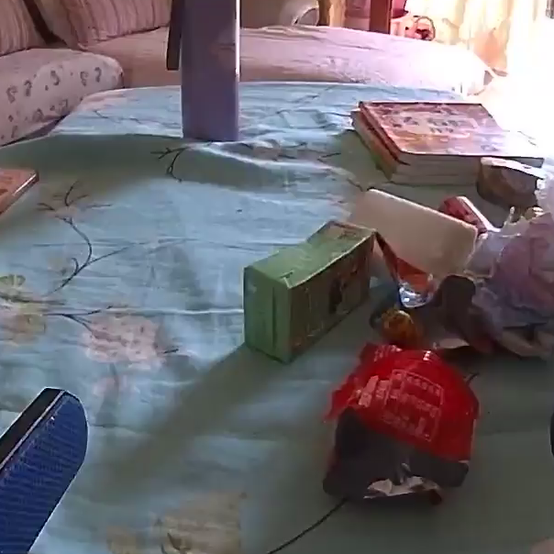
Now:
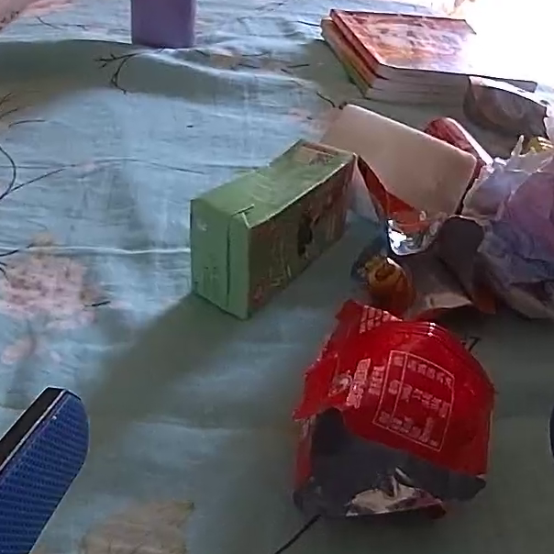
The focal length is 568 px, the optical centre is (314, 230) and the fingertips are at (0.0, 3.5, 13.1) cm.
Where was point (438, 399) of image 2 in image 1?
[430, 404]
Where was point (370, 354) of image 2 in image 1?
[378, 373]
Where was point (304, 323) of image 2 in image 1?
[335, 365]
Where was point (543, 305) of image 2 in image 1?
[531, 345]
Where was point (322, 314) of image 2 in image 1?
[348, 357]
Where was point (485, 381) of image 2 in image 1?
[469, 392]
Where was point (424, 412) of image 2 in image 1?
[418, 412]
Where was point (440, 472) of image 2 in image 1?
[433, 461]
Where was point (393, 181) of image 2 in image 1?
[405, 250]
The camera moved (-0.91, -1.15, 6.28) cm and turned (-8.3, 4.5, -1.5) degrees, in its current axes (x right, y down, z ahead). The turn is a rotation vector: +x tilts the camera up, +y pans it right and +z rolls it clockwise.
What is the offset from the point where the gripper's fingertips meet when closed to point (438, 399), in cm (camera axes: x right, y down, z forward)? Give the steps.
In image 1: (430, 404)
Lens distortion: small
With the camera's turn undone = (430, 404) rotated by (8.3, -4.5, 1.5) degrees = (378, 318)
Shift in y = 318 − 399 = -81 px
Pixels from centre = 318 − 230 = 88 px
Depth = (focal length × move down − pixels from centre × move ahead) / shift = (568 × (-1.15) − 88 × 6.28) / (-81) = (-653.2 − 552.64) / (-81) = -1205.84 / (-81) = 14.9 cm
Right of the camera ≈ 3.4 cm
Down from the camera ≈ 4.7 cm
From the fingertips = (right, down, depth) − fingertips = (3.4, 4.7, 14.9) − (0.0, 3.5, 13.1) = (3.4, 1.2, 1.8) cm
Between the fingers? maybe
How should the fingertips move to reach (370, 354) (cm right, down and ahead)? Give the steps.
In image 1: (378, 373)
Lens distortion: small
With the camera's turn undone = (378, 373) rotated by (8.3, -4.5, 1.5) degrees = (329, 288)
Shift in y = 288 − 354 = -66 px
Pixels from centre = 288 − 230 = 58 px
Depth = (focal length × move down − pixels from centre × move ahead) / shift = (568 × (-1.15) − 58 × 6.28) / (-66) = (-653.2 − 364.24) / (-66) = -1017.44 / (-66) = 15.4 cm
Right of the camera = (x − centre x) × depth / focal length = (370 − 314) × 15.4 / 568 = 1.5 cm
Down from the camera = (y − centre y) × depth / focal length = (354 − 230) × 15.4 / 568 = 3.4 cm
From the fingertips = (right, down, depth) − fingertips = (1.5, 3.4, 15.4) − (0.0, 3.5, 13.1) = (1.5, -0.1, 2.3) cm
Between the fingers? no
